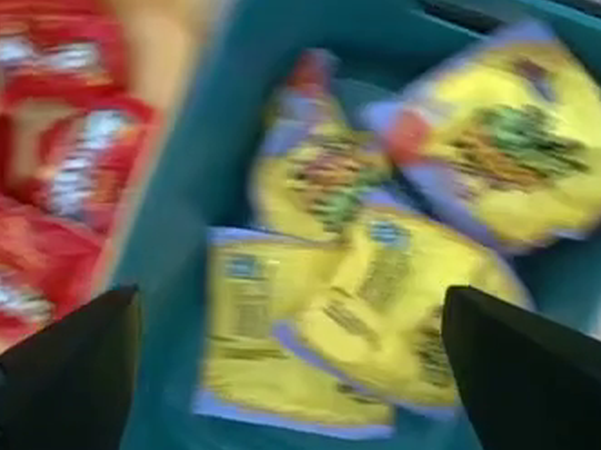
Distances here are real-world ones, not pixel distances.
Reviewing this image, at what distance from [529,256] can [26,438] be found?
8.24 inches

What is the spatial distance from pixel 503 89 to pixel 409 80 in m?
0.04

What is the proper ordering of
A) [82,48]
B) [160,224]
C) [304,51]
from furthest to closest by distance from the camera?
[82,48] → [304,51] → [160,224]

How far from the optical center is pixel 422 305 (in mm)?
227

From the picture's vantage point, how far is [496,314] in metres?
0.09

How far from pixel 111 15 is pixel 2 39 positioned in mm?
47

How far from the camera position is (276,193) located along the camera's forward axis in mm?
216

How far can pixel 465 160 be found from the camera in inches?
8.41

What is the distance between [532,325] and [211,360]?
17.7 cm

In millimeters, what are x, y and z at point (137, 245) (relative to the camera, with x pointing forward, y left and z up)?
(180, 51, -6)

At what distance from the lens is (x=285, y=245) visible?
210mm

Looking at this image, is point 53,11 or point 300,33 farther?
point 53,11

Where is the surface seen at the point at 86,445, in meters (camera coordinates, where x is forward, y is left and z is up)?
(0.077, 0.029, -0.029)

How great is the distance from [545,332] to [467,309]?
14 millimetres

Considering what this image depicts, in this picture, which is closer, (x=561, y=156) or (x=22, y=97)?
(x=561, y=156)

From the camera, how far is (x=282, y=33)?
0.657 ft

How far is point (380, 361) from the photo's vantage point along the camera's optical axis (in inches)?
8.96

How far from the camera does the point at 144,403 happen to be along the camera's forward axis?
0.23 meters

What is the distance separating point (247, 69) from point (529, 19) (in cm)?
8.7

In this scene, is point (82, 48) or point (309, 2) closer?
point (309, 2)

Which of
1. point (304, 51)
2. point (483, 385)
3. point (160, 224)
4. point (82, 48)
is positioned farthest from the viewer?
point (82, 48)

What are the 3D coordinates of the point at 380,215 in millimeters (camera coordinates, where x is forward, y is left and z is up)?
(215, -28, 4)

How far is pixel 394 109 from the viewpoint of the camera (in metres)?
0.22
